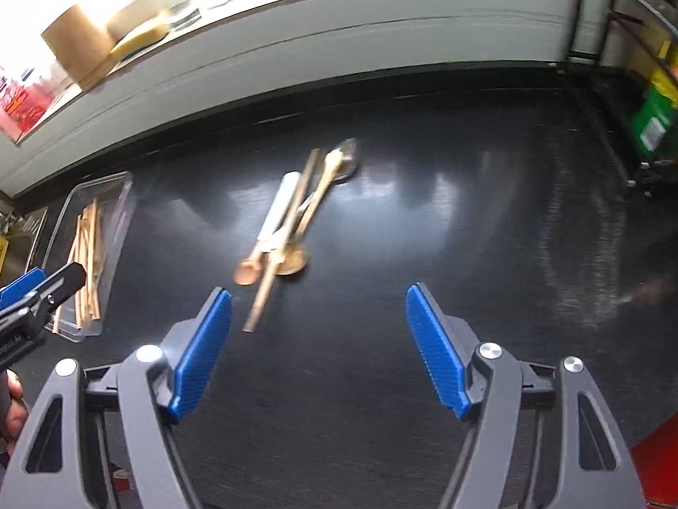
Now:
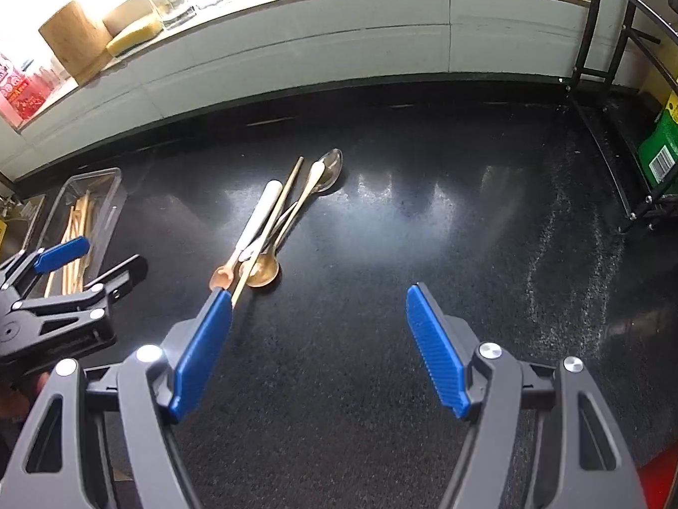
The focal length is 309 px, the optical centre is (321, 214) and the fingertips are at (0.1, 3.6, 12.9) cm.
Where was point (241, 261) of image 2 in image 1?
[266, 251]
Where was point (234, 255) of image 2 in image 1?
[257, 247]
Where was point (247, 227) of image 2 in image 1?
[267, 218]
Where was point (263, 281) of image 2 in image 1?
[290, 269]
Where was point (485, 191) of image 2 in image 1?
[489, 171]
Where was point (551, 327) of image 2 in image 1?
[567, 290]
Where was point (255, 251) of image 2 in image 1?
[280, 240]
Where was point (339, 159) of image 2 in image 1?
[355, 148]
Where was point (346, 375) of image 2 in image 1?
[363, 364]
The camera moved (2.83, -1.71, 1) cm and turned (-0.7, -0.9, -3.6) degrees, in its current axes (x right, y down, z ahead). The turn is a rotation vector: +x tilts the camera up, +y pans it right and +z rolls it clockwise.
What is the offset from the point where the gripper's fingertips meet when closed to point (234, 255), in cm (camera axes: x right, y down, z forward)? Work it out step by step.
Same point in image 1: (257, 247)
Lens distortion: too large to triangulate
Depth ≈ 32.5 cm
Right of the camera ≈ -9.5 cm
Down from the camera ≈ 4.5 cm
From the fingertips = (right, down, depth) − fingertips = (-9.5, 4.5, 32.5) − (0.1, 3.6, 12.9) = (-9.6, 0.9, 19.6) cm
Would the fingertips close on that exact spot? no
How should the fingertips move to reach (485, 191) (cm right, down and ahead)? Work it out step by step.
Same point in image 1: (489, 171)
Lens distortion: too large to triangulate
Depth ≈ 30.5 cm
Right of the camera ≈ 18.1 cm
Down from the camera ≈ -2.5 cm
From the fingertips = (right, down, depth) − fingertips = (18.1, -2.5, 30.5) − (0.1, 3.6, 12.9) = (18.0, -6.1, 17.6) cm
Would the fingertips close on that exact spot? no
